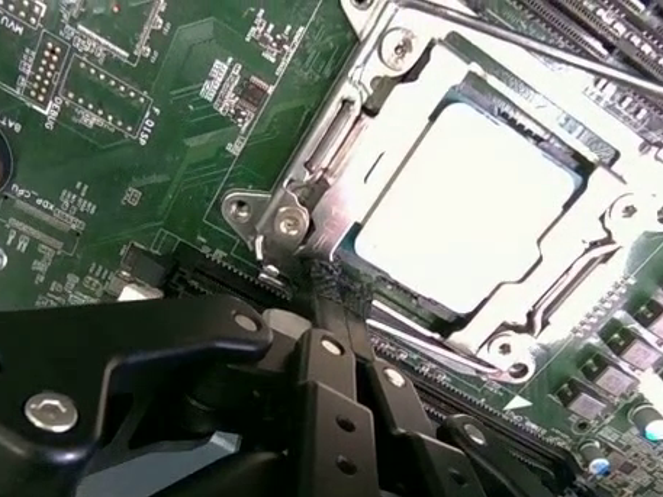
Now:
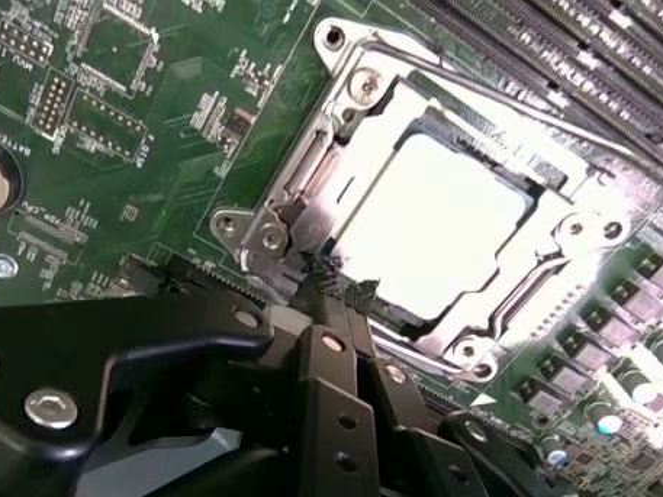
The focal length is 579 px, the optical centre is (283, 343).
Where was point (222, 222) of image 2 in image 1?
[235, 206]
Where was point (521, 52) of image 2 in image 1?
[574, 9]
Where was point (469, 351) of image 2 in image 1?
[505, 349]
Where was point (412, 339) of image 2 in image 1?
[444, 336]
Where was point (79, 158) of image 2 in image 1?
[75, 134]
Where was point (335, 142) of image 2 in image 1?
[363, 114]
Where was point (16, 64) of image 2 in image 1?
[5, 26]
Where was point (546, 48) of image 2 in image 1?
[600, 6]
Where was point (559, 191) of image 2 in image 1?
[611, 169]
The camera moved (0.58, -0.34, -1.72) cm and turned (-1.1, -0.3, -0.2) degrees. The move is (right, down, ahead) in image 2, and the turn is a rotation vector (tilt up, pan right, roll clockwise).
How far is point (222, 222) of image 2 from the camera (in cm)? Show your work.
Same point in image 1: (235, 206)
Lens distortion: small
With the camera's turn undone = (235, 206) rotated by (1.1, 0.3, 0.2) degrees = (238, 194)
Shift in y = 194 - 222 = -28 px
Pixels from centre = 194 - 343 = -149 px
Depth = (focal length · move down - pixels from centre · move ahead) / shift = (579 · (-0.34) - (-149) · (-1.72)) / (-28) = (-196.86 - 256.28) / (-28) = -453.14 / (-28) = 16.2 cm
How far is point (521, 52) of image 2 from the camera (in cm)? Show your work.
Same point in image 1: (574, 9)
Lens distortion: small
With the camera's turn undone = (574, 9) rotated by (1.1, 0.3, 0.2) degrees = (582, -6)
Shift in x = 582 - 521 = 61 px
Pixels from centre = 582 - 283 = 299 px
Depth = (focal length · move right - pixels from centre · move ahead) / shift = (579 · 0.58 - 299 · (-1.72)) / 61 = (335.82 - (-514.28)) / 61 = 850.1 / 61 = 13.9 cm
